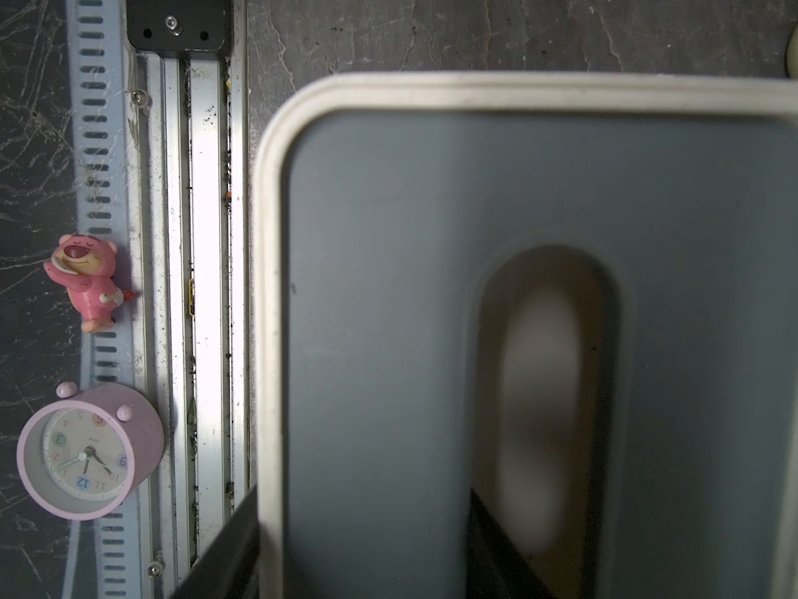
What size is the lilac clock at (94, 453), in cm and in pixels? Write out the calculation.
True size ≈ 8.1 cm
Edge pixels: (43, 407), (134, 488)
Size in the image = sqrt((134 - 43)^2 + (488 - 407)^2) = 122 px
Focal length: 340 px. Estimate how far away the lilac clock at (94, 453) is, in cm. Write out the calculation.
Distance = focal length * true size / size in the image = 340 * 8.1 / 122 = 22.6 cm
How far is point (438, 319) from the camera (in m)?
0.070
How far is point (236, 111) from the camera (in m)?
0.253
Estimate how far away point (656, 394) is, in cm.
7.1
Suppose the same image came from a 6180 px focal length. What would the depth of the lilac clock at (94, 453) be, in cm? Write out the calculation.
Distance = focal length * true size / size in the image = 6180 * 8.1 / 122 = 410.3 cm
